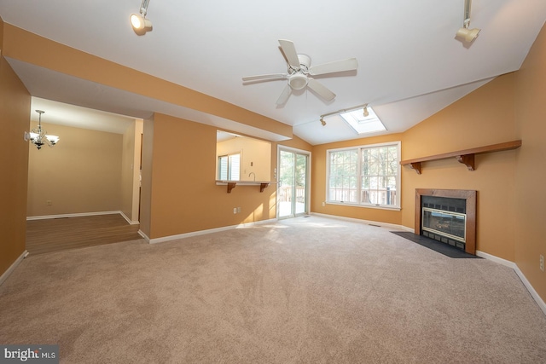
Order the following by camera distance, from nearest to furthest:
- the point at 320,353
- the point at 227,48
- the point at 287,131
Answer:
the point at 320,353 → the point at 227,48 → the point at 287,131

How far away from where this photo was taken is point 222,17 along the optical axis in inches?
72.4

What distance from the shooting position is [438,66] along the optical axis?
7.97ft

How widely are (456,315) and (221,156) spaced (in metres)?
7.69

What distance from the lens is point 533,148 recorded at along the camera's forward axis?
210cm

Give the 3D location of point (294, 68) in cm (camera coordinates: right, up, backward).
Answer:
(23, 118, -208)

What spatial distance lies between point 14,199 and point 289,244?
3.56m

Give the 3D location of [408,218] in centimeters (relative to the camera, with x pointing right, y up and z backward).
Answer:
(313, -85, -463)

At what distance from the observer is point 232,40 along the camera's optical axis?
2.11 m

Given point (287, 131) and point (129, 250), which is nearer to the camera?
point (129, 250)

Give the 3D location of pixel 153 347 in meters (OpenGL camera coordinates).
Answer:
(-0.77, -1.07, -1.29)

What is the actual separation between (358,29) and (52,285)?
13.0 ft

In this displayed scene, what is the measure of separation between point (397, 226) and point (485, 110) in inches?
113

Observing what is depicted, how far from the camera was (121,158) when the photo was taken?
6.66 m

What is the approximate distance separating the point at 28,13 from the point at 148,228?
2.92 meters

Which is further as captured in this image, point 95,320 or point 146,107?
point 146,107

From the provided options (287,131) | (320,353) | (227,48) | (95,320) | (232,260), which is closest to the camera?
(320,353)

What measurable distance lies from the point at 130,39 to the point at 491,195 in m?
5.05

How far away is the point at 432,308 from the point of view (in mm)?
1741

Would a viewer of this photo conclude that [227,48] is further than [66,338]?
Yes

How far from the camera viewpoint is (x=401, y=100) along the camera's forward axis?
3430 mm

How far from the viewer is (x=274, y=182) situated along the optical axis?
5.34 meters

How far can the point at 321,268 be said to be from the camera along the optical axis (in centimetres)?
251
